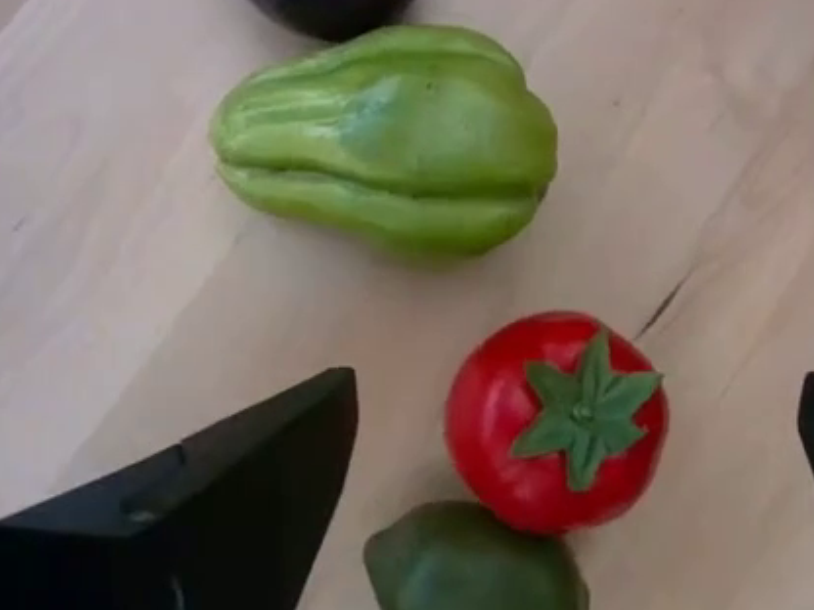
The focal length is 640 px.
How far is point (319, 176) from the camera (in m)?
0.181
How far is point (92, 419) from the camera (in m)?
0.208
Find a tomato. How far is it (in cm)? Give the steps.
Position in the image: (554, 421)
Opposite edges: (479, 346), (635, 502)
Size in the image = sqrt((635 - 479)^2 + (502 - 346)^2) = 221 px
Real size ≈ 6.4 cm
Distance = focal length * real size / size in the image = 640 * 6.4 / 221 = 18.5 cm
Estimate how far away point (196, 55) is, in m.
0.208
